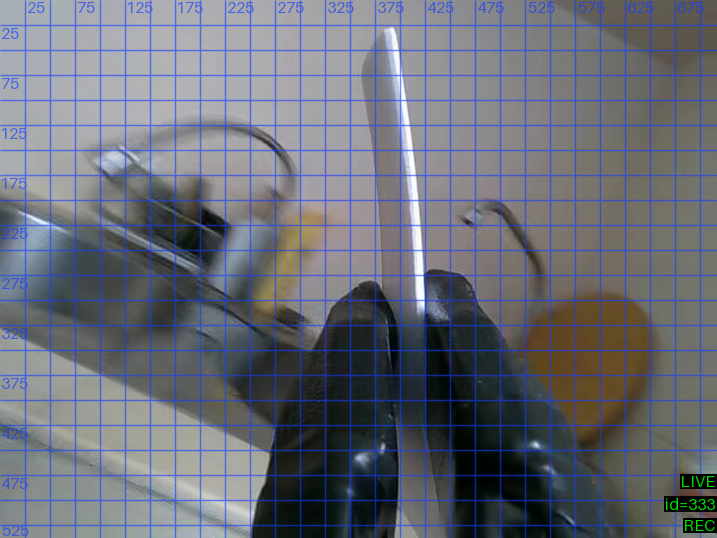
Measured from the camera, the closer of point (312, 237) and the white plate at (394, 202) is the white plate at (394, 202).
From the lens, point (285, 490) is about 64 millimetres away.
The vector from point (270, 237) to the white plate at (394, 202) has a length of 703 millimetres.
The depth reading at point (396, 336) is 83 millimetres.
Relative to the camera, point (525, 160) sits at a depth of 882 millimetres.
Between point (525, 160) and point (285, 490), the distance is 915 millimetres.
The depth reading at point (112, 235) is 728 millimetres.
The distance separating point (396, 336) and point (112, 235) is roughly 761 millimetres.
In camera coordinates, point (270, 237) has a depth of 767 millimetres.
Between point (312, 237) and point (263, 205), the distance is 100 millimetres.
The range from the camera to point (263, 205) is 794 millimetres.
